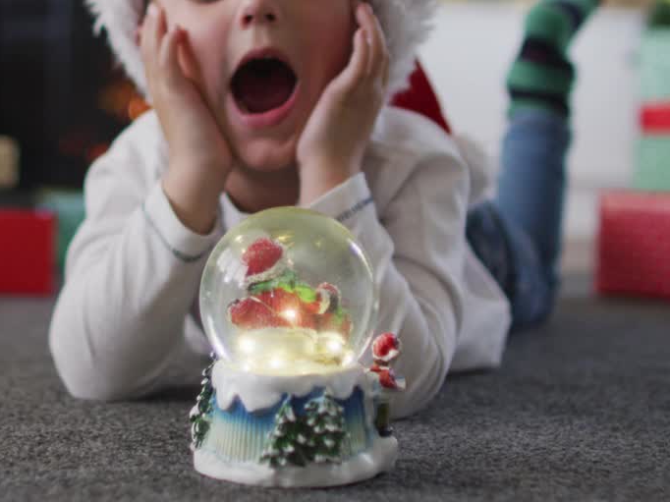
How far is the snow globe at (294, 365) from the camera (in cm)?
54.0
